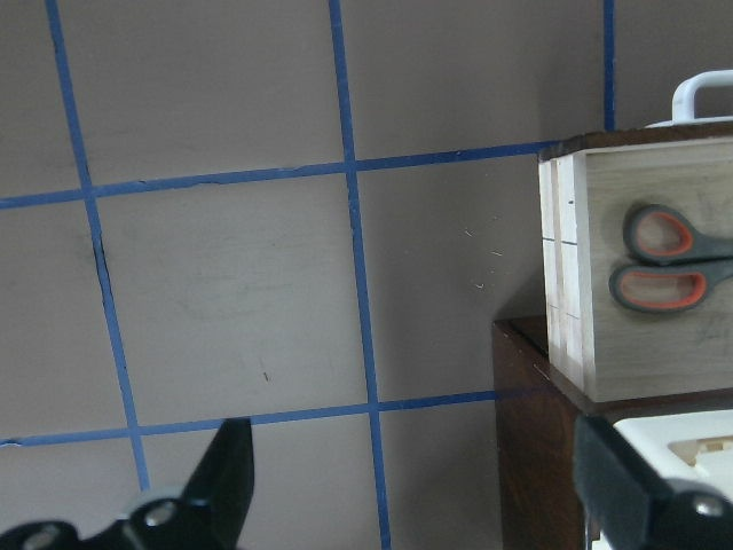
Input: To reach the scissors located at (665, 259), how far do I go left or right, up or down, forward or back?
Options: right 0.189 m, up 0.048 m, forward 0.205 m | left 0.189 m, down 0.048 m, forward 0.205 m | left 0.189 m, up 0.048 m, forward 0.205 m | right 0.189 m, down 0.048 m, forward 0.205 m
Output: right 0.189 m, up 0.048 m, forward 0.205 m
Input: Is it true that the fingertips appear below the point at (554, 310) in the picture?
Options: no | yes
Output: yes
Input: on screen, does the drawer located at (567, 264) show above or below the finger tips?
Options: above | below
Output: above
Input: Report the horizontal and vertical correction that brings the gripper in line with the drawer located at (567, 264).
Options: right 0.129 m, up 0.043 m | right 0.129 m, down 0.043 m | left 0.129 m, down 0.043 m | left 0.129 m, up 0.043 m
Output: right 0.129 m, up 0.043 m
